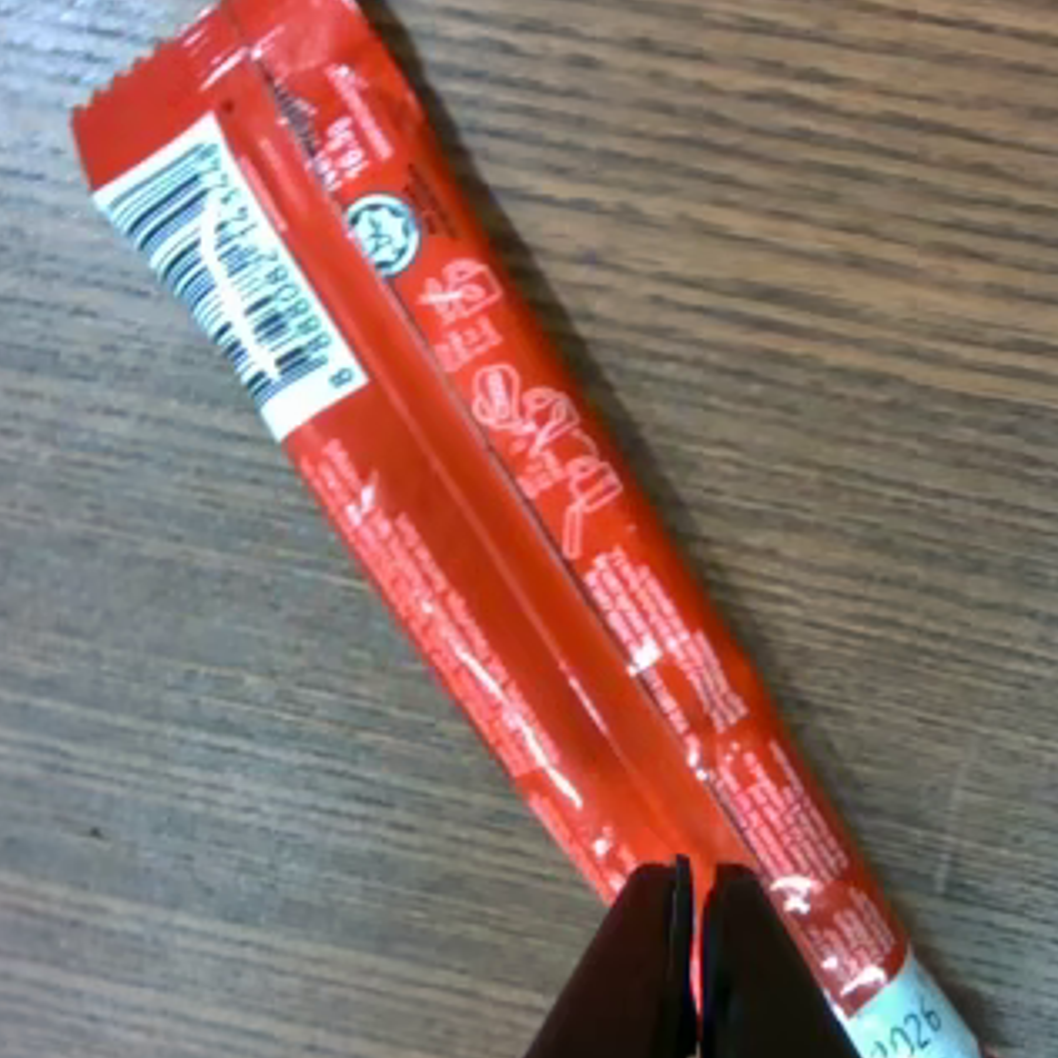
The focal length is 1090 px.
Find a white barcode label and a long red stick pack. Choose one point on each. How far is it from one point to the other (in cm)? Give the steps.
White barcode label: at (179, 202), depth: about 11.4 cm
Long red stick pack: at (276, 189), depth: about 11.3 cm
Gap in the image plane: about 1.1 cm
Depth gap = 11.4 - 11.3 = 0.1 cm
Distance = sqrt(gap in the image plane^2 + depth gap^2) = sqrt(1.1^2 + 0.1^2) = 1.1 cm
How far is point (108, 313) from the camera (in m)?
0.122
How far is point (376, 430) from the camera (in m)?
0.117
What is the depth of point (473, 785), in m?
0.130
